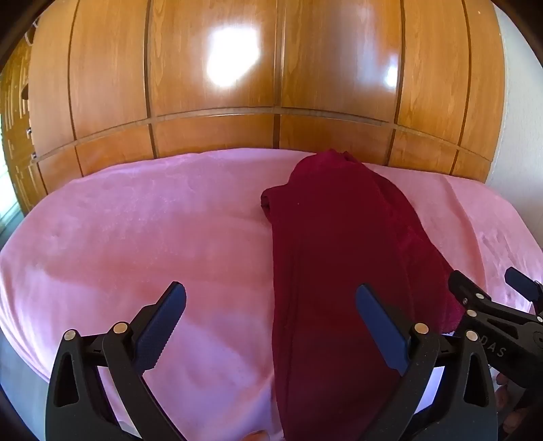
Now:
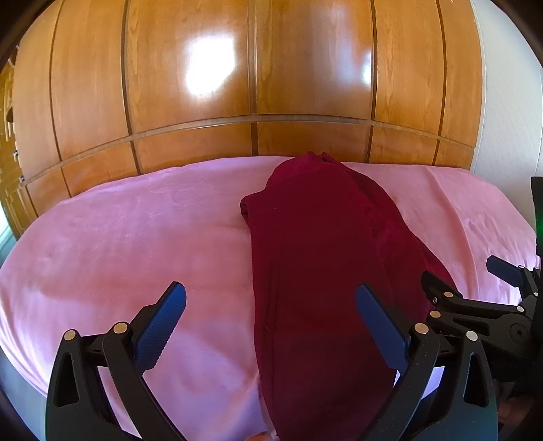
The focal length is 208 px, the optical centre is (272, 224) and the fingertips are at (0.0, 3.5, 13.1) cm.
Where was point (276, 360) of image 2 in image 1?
[295, 359]
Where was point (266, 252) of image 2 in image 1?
[290, 247]
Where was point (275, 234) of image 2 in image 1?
[300, 229]
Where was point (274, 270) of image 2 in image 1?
[297, 266]
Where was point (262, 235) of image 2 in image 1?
[284, 230]
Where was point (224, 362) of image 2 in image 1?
[235, 358]
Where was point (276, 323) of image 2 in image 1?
[298, 320]
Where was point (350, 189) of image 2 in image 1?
[372, 190]
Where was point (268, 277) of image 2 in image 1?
[291, 273]
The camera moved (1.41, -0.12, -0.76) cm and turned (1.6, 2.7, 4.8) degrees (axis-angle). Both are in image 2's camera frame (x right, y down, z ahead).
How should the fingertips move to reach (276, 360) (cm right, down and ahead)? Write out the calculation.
Match in image 1: (295, 359)
Lens distortion: too large to triangulate
Depth by eye ~ 13.6 cm
Right of the camera ~ 0.3 cm
Down from the camera ~ 10.5 cm
From the fingertips = (right, down, depth) - fingertips = (0.3, 10.5, 13.6) - (0.0, 3.5, 13.1) = (0.3, 7.0, 0.5) cm
Would the fingertips close on that exact spot? no
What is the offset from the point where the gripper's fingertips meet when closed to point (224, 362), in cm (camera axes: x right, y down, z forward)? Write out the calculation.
Match in image 1: (235, 358)
Lens distortion: too large to triangulate
Depth by eye ~ 14.7 cm
Right of the camera ~ -4.2 cm
Down from the camera ~ 11.9 cm
From the fingertips = (right, down, depth) - fingertips = (-4.2, 11.9, 14.7) - (0.0, 3.5, 13.1) = (-4.2, 8.4, 1.6) cm
Would the fingertips close on that exact spot? no
